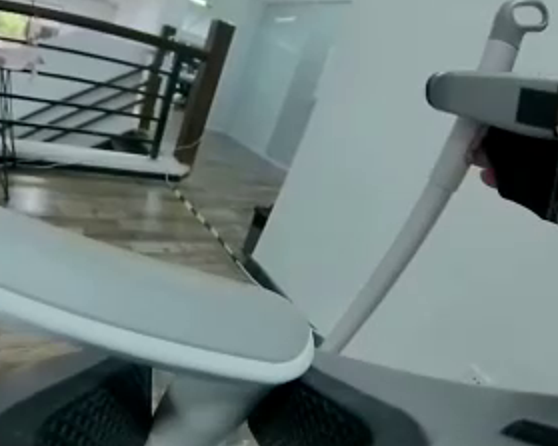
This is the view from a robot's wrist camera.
Guess how far pixel (149, 99) is from the lens. (in centimetres) Round it. Format: JSON
Answer:
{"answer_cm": 205}
Guess how far pixel (143, 117) is from the lens. (in centimetres) Round it. Format: JSON
Answer:
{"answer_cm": 207}
Guess how far pixel (165, 55) is from the lens. (in centimetres) Round it. Format: JSON
Answer:
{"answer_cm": 192}
Guess how far pixel (153, 179) is from the lens. (in centimetres) Round it. Format: JSON
Answer:
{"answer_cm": 211}
Guess how far pixel (461, 231) is from the lens. (in centimetres) Round it. Format: JSON
Answer:
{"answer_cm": 88}
Guess how far pixel (275, 137) is from the lens. (in centimetres) Round it. Format: JSON
Answer:
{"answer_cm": 430}
